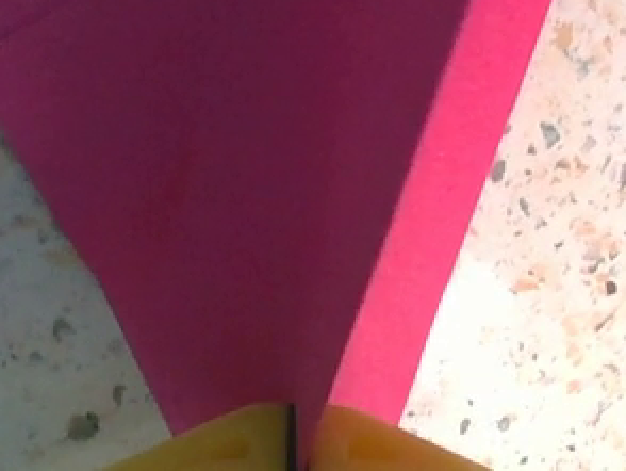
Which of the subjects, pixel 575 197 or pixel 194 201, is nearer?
pixel 194 201

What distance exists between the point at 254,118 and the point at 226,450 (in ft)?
0.129

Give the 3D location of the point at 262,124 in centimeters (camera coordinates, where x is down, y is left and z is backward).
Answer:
(-1.4, 0.6, -10.1)

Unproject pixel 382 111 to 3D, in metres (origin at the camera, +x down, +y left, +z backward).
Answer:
(-0.016, -0.009, -0.105)

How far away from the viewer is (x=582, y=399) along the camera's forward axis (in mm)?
127

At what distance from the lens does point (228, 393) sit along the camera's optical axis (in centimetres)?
10.3

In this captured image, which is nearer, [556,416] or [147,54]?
[147,54]

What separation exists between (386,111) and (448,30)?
0.046 feet

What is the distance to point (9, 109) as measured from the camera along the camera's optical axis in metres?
0.089

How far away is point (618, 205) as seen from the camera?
4.87 inches

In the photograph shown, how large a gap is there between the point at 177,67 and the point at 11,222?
0.026m

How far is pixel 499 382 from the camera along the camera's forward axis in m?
0.121

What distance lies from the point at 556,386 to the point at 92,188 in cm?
7.3

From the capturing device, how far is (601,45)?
11.8 cm

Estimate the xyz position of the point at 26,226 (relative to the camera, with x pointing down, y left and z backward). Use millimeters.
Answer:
(-1, 32, -93)

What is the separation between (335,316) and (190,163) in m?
0.027

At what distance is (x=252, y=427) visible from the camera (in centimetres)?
8.5

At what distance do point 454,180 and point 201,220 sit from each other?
3.5 centimetres

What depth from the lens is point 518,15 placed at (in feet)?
0.366

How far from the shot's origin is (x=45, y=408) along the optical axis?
9.7 centimetres

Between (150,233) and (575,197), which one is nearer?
(150,233)
